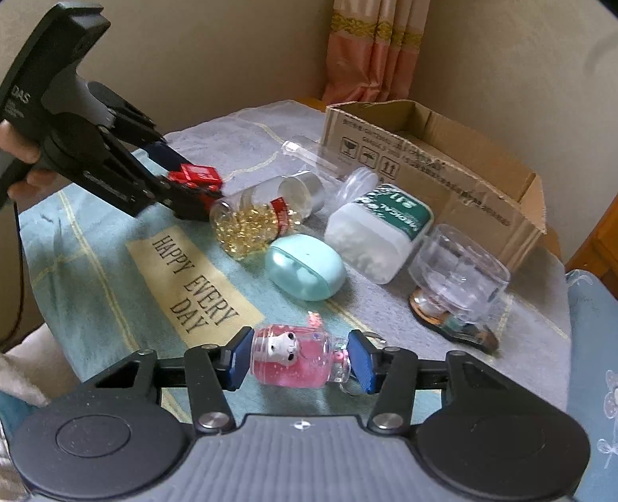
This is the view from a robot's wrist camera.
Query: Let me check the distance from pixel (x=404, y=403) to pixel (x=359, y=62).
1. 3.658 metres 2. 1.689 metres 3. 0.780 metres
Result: 3. 0.780 metres
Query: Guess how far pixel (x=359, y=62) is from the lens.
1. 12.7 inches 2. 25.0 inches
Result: 2. 25.0 inches
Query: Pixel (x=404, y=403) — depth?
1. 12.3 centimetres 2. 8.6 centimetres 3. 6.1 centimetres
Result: 3. 6.1 centimetres
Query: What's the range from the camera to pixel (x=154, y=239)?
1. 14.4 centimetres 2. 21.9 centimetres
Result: 2. 21.9 centimetres
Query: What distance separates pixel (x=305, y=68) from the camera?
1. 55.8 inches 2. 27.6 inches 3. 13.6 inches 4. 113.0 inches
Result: 2. 27.6 inches
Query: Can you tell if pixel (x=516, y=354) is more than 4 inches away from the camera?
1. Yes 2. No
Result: 1. Yes
